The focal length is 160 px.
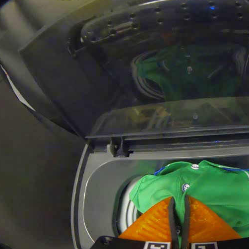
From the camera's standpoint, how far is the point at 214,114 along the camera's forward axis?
0.590 feet

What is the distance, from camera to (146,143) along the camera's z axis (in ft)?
0.860

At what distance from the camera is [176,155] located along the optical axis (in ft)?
0.750

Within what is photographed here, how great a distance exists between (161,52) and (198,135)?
0.144 metres

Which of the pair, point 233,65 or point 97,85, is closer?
point 233,65

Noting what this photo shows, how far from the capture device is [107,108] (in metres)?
0.229

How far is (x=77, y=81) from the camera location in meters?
0.199

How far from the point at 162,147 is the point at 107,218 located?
18.4 cm

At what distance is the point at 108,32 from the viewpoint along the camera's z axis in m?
0.132

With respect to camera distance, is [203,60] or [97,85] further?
[97,85]

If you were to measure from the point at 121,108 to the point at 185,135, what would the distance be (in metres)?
0.102

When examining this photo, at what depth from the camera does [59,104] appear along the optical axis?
0.246 m

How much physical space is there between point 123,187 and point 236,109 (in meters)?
0.263

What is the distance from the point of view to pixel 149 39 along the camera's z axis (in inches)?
5.02

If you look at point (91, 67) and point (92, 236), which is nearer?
point (91, 67)

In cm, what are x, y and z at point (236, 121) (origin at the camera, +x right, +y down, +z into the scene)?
(14.1, -0.7, 17.3)

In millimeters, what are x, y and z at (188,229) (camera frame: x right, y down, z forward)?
(33, 76, 76)
